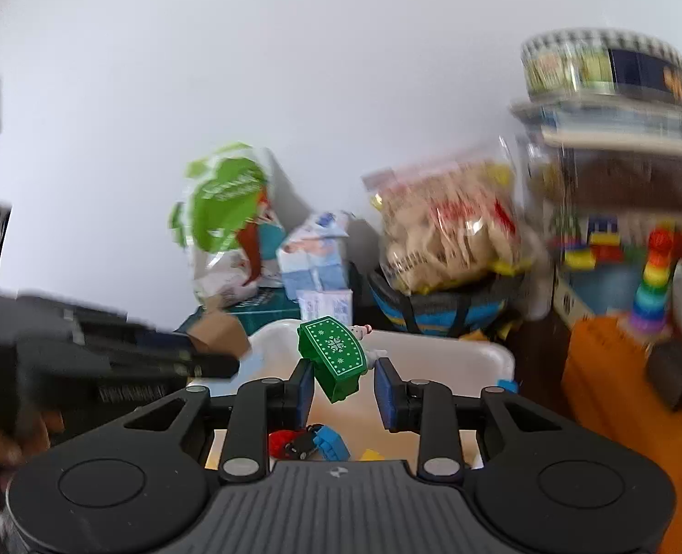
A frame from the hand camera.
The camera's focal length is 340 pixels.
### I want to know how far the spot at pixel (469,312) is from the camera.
43.3 cm.

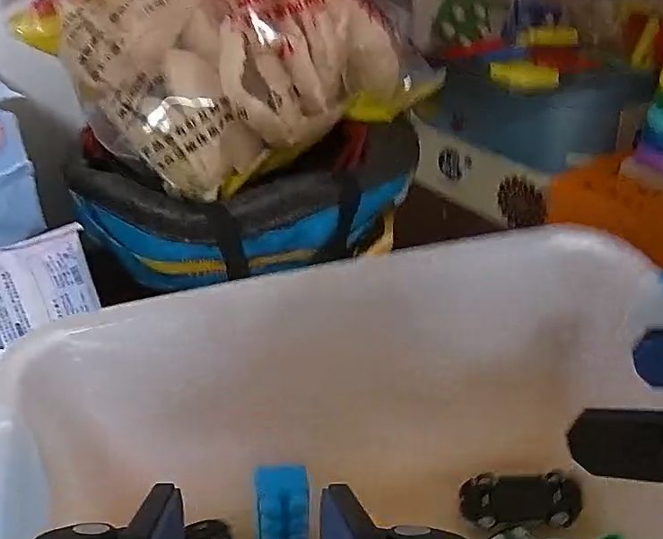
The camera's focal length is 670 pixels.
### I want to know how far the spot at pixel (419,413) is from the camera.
31.4 cm.

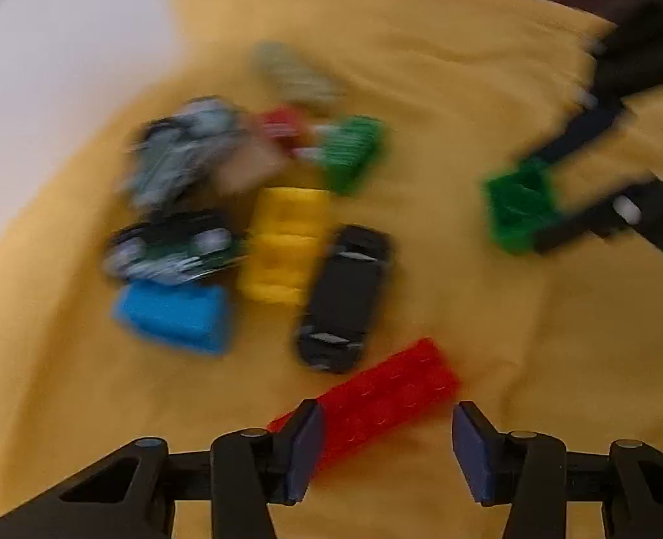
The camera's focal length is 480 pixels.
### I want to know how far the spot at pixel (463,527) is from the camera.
15.8 cm.

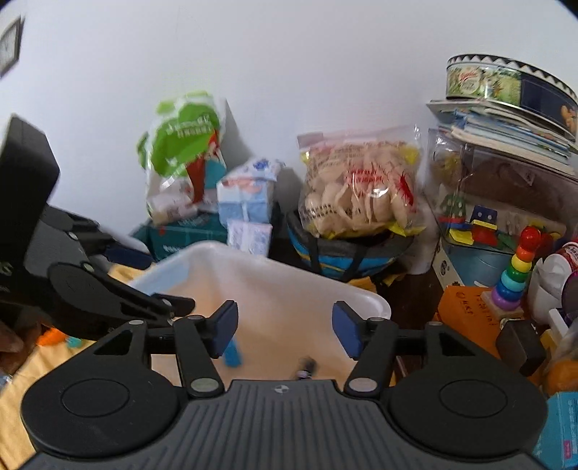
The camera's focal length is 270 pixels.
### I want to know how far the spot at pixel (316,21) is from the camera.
44.1 cm.

